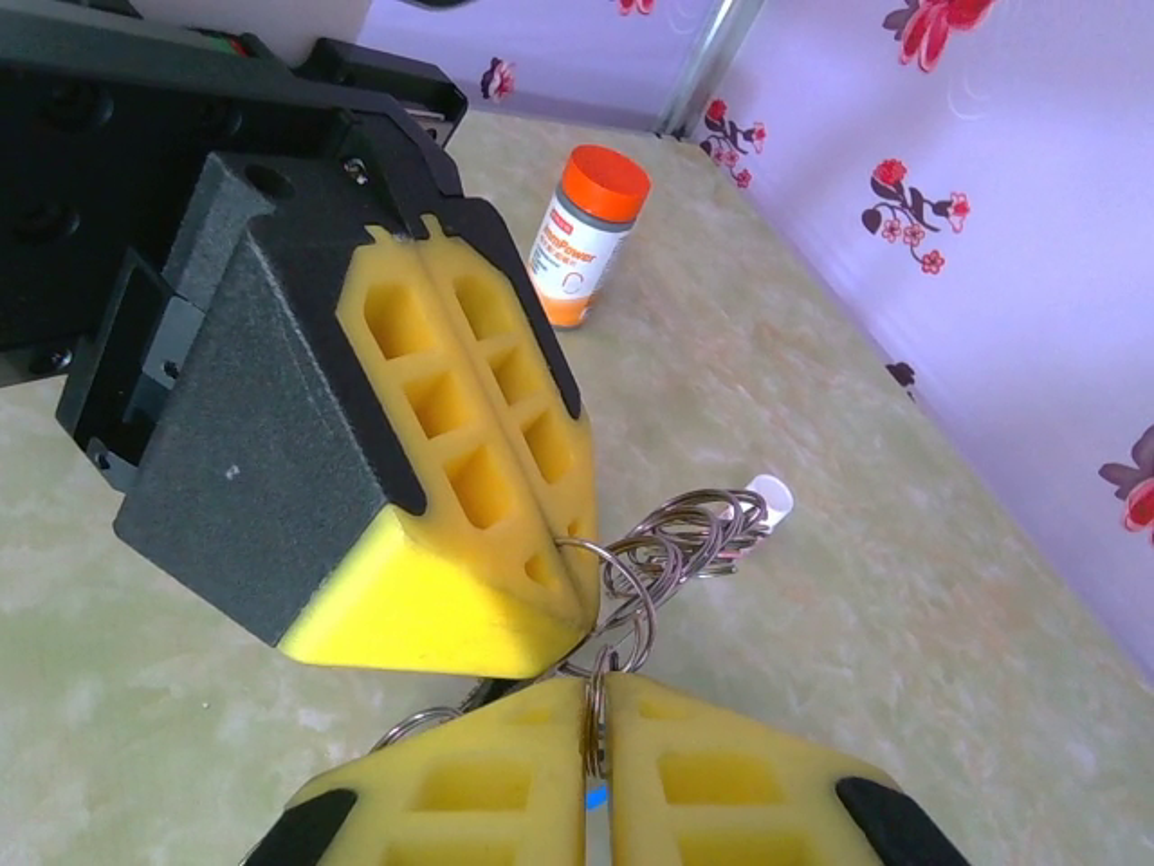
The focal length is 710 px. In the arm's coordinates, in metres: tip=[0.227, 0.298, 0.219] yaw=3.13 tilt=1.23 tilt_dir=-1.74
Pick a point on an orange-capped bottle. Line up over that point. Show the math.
Orange-capped bottle: pixel (586, 237)
Where the gripper would land: below the picture
Offset right in the picture ≈ 0.051 m
Offset up in the picture ≈ 0.336 m
Picture right, in the arm's axes = (cos(yaw), sin(yaw)) = (cos(3.13), sin(3.13)) = (-1.000, 0.012)
Picture up, in the arm's axes = (-sin(yaw), cos(yaw)) = (-0.012, -1.000)
Move = offset right × picture right + offset up × picture up = 0.051 × (-1.000, 0.012) + 0.336 × (-0.012, -1.000) = (-0.055, -0.335) m
Target = tip + move = (0.227, 0.298) + (-0.055, -0.335) = (0.172, -0.037) m
Distance to move = √((-0.055)² + (-0.335)²) = 0.339 m
Lined up before the move (within 0.02 m)? 0.339 ≥ 0.02, so no
